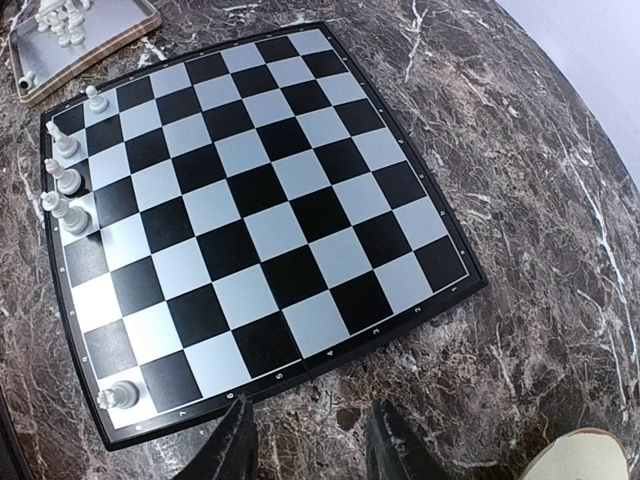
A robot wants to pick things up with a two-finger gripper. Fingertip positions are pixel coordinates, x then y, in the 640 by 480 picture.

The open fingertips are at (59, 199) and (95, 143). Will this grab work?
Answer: No

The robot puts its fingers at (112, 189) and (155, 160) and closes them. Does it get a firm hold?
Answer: No

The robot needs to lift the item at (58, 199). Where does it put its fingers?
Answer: [[50, 229], [88, 200]]

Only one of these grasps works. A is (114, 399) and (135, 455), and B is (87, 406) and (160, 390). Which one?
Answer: B

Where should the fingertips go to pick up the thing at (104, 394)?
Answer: [[113, 365], [132, 423]]

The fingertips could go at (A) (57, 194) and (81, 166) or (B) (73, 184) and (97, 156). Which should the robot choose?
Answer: A

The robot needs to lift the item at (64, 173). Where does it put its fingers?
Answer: [[58, 193], [77, 164]]

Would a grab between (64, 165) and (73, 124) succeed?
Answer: Yes

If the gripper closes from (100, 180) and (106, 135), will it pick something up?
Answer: No

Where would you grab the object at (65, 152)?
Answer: [[58, 164], [71, 127]]

